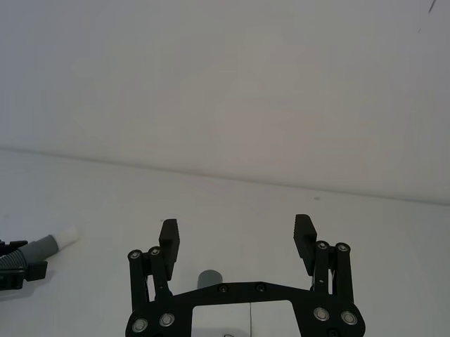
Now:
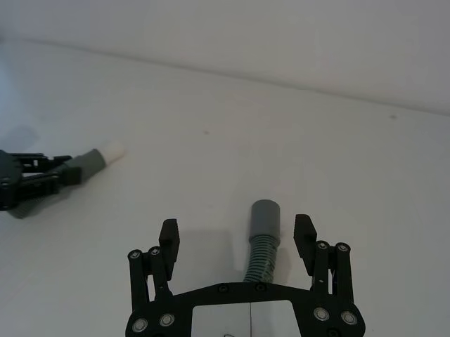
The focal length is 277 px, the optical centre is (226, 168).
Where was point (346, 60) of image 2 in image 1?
[275, 155]
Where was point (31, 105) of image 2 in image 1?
out of view
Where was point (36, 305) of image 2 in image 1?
out of view
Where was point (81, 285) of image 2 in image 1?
out of view
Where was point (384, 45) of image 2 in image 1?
[301, 144]
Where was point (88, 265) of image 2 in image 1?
out of view
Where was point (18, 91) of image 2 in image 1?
out of view
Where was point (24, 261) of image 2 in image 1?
out of view
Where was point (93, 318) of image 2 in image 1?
out of view
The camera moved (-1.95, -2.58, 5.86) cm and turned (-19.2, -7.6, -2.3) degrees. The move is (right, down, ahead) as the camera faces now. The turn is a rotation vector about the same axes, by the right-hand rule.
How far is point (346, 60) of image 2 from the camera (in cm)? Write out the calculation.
Match in image 1: (275, 155)
Lens distortion: small
Corrected for the turn = (275, 155) rotated by (19.2, 7.6, 2.3) degrees = (322, 57)
Shift in x = 322 - 346 = -24 px
Pixels from centre = 322 - 226 = 96 px
Depth = (focal length * move right - pixels from centre * move ahead) / shift = (277 * (-1.95) - 96 * 5.86) / (-24) = (-540.15 - 562.56) / (-24) = -1102.71 / (-24) = 45.9 cm
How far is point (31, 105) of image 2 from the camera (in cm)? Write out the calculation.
Match in image 1: out of view, so can't triangulate
Depth by eye ~ 43.3 cm
